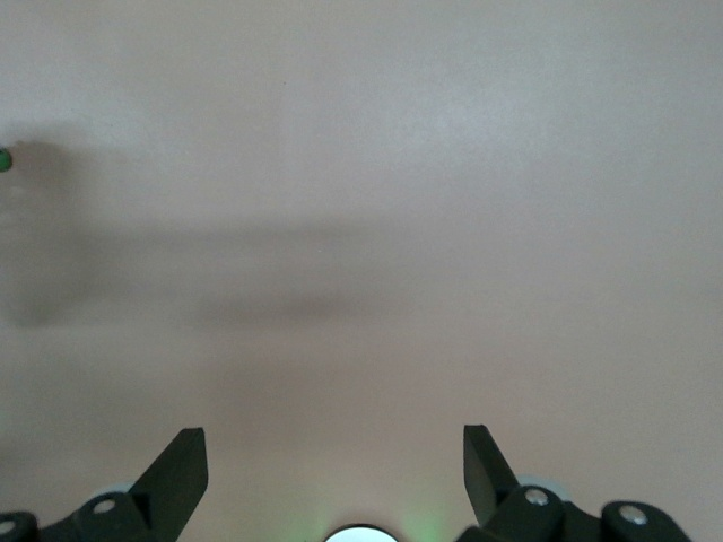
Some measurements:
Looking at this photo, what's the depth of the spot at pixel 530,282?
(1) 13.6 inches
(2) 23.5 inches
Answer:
(2)
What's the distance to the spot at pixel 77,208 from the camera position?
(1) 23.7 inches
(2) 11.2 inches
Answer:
(1)
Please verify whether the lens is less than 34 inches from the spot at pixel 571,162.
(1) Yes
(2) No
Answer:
(1)
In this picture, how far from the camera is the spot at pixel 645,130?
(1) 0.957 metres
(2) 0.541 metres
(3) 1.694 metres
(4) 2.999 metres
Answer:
(2)
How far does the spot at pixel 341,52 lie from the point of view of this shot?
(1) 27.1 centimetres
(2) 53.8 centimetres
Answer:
(2)
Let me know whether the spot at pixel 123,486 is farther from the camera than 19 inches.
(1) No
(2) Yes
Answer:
(2)
